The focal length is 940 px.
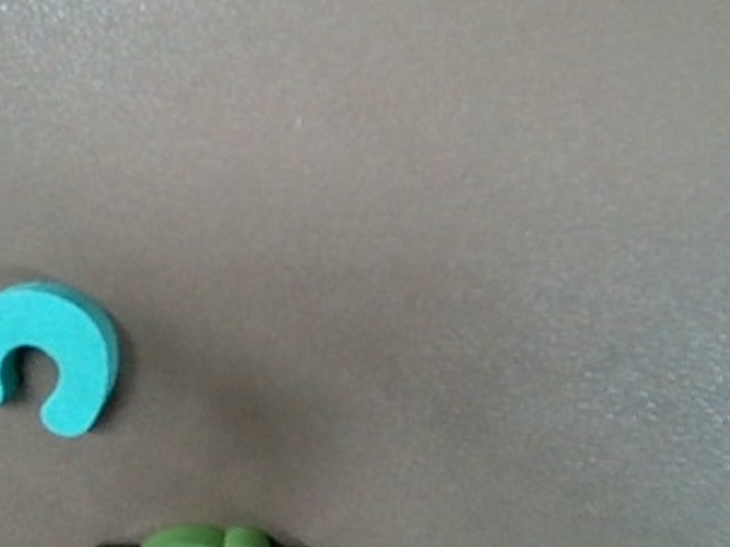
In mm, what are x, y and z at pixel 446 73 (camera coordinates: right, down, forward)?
(12, -30, 145)

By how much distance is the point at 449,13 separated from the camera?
144 millimetres

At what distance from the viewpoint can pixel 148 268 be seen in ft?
0.476

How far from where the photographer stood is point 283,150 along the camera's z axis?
5.68 inches

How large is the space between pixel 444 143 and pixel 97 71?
54mm

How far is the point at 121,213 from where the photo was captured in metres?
0.143

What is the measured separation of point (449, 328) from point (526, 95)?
38 mm

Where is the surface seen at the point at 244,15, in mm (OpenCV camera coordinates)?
(-18, -39, 141)

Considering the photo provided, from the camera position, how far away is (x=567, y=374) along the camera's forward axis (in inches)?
6.08

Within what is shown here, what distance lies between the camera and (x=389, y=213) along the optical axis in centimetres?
14.8

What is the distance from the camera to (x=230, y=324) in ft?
0.485

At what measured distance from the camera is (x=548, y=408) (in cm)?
15.5

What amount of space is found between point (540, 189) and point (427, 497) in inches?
2.09

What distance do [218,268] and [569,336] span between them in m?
0.057

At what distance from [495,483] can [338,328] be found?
0.037m

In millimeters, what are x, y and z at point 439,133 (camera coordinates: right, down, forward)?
(11, -21, 146)

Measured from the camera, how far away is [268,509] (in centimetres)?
15.3
